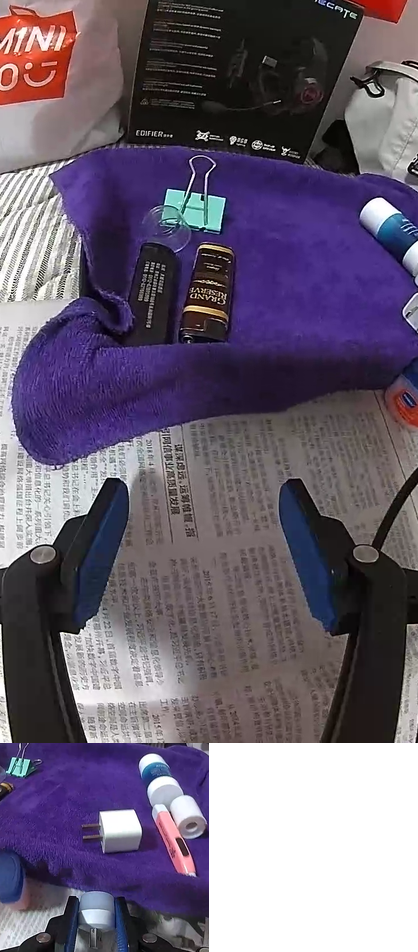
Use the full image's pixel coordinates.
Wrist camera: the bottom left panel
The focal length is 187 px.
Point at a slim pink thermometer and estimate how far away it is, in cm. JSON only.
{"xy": [175, 845], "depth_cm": 13.7}
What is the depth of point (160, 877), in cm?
10.0
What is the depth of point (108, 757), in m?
0.24
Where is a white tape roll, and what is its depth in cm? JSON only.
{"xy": [189, 817], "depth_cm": 14.3}
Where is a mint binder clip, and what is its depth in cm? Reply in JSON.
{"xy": [21, 766], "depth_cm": 22.2}
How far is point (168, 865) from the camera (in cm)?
14.4
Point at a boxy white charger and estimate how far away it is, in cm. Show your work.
Location: (120, 831)
Edge pixels: (110, 811), (113, 852)
Apparent span = √((113 - 110)² + (852 - 811)²) = 41 px
Physical span ≈ 3.2 cm
Depth = focal length × physical span / apparent span = 187 × 3.2 / 41 = 14.6 cm
